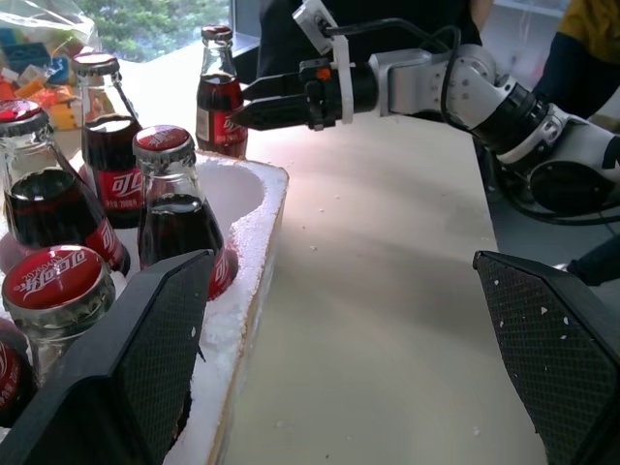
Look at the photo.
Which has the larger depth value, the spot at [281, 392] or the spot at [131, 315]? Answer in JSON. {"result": "spot at [281, 392]"}
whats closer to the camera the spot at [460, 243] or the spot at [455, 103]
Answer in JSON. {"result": "spot at [455, 103]"}
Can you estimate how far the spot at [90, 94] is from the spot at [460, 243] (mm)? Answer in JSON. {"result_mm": 366}
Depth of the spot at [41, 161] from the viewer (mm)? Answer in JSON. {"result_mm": 196}
